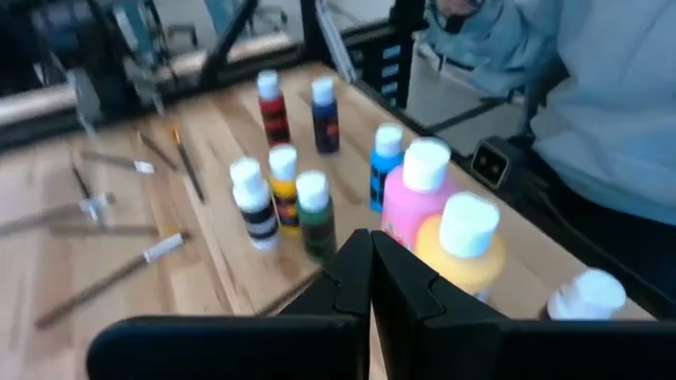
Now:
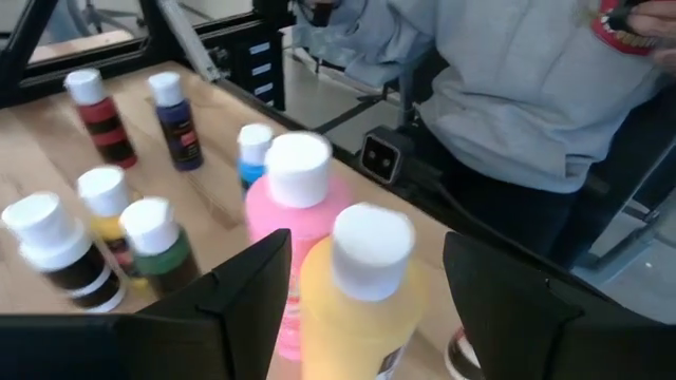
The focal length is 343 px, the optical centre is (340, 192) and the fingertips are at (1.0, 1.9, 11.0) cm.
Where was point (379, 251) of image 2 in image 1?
[474, 224]
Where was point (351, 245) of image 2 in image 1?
[454, 217]
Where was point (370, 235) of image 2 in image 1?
[470, 214]
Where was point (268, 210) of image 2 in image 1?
[401, 191]
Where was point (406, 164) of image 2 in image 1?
[514, 172]
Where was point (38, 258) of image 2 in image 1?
[241, 200]
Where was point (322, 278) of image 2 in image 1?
[432, 238]
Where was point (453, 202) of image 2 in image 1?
[556, 213]
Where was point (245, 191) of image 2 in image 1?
[376, 176]
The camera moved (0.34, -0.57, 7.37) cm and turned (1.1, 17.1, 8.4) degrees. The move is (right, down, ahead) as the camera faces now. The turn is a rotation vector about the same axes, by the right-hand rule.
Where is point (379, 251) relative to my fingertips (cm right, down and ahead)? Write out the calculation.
Match in image 1: (474, 224)
Lens distortion: small
With the camera's turn undone = (474, 224) rotated by (-1.1, -17.1, -8.4) degrees = (369, 217)
Parallax in y = 217 - 251 = -34 px
Pixels from centre = 217 - 192 = 25 px
Depth = (focal length · move down - pixels from centre · move ahead) / parallax = (343 · (-0.57) - 25 · 7.37) / (-34) = (-195.51 - 184.25) / (-34) = -379.76 / (-34) = 11.2 cm
Right of the camera = (x - centre x) · depth / focal length = (379 - 340) · 11.2 / 343 = 1.3 cm
Down from the camera = (y - centre y) · depth / focal length = (251 - 192) · 11.2 / 343 = 1.9 cm
Offset = (right, down, depth) - fingertips = (1.3, 1.9, 11.2) - (1.0, 1.9, 11.0) = (0.3, 0.0, 0.2) cm
Between the fingers? yes
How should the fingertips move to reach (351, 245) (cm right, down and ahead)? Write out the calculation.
Match in image 1: (454, 217)
Lens distortion: small
With the camera's turn undone = (454, 217) rotated by (-1.1, -17.1, -8.4) degrees = (351, 213)
Parallax in y = 213 - 245 = -32 px
Pixels from centre = 213 - 192 = 21 px
Depth = (focal length · move down - pixels from centre · move ahead) / parallax = (343 · (-0.57) - 21 · 7.37) / (-32) = (-195.51 - 154.77) / (-32) = -350.28 / (-32) = 10.9 cm
Right of the camera = (x - centre x) · depth / focal length = (351 - 340) · 10.9 / 343 = 0.3 cm
Down from the camera = (y - centre y) · depth / focal length = (245 - 192) · 10.9 / 343 = 1.7 cm
Offset = (right, down, depth) - fingertips = (0.3, 1.7, 10.9) - (1.0, 1.9, 11.0) = (-0.7, -0.2, -0.1) cm
Between the fingers? yes
